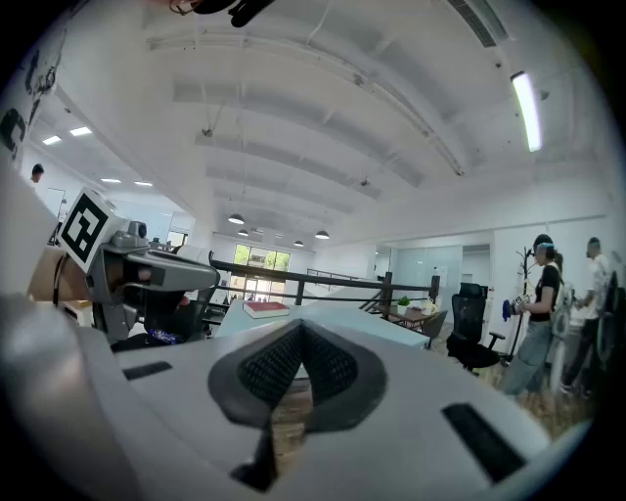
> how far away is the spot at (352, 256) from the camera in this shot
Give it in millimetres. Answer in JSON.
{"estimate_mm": 5578}
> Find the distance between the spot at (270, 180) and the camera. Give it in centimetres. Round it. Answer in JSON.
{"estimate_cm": 450}
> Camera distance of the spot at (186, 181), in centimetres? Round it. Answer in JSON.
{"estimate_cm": 318}
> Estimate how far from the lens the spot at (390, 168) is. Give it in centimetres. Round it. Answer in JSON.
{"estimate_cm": 297}
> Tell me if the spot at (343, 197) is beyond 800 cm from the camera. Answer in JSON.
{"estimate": false}
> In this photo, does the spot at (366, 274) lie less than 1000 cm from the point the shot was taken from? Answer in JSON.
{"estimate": true}
